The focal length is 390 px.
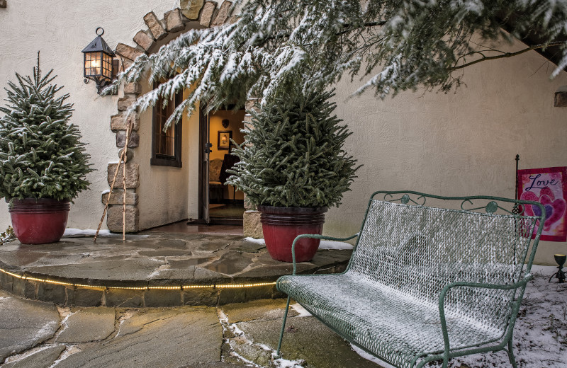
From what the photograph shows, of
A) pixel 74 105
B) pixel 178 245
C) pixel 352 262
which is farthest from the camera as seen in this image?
pixel 74 105

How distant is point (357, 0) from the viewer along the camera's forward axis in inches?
79.1

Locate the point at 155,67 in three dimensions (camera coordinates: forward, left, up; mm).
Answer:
(2279, 749, 683)

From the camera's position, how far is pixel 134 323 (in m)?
2.56

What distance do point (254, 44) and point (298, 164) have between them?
1.22 meters

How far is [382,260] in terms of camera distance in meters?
2.19

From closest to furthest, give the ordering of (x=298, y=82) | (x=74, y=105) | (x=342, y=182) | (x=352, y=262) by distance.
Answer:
(x=298, y=82), (x=352, y=262), (x=342, y=182), (x=74, y=105)

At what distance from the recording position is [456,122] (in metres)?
4.34

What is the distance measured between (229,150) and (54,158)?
628 cm

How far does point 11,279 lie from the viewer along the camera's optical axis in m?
3.17

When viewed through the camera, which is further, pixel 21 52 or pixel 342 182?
pixel 21 52

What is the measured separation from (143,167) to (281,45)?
145 inches

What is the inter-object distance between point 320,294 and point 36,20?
559 cm

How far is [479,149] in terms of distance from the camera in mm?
4305

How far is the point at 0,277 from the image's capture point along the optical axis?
334cm

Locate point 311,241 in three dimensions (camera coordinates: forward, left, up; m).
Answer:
(3.38, -0.24, -0.50)

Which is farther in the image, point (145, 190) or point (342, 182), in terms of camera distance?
point (145, 190)

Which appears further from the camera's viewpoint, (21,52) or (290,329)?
(21,52)

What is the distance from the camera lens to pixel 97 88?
4977mm

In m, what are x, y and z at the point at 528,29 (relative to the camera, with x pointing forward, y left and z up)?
(1.67, -1.05, 0.66)

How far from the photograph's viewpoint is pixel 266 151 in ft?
10.8

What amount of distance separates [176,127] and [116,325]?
14.2 ft

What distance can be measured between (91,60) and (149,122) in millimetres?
1047
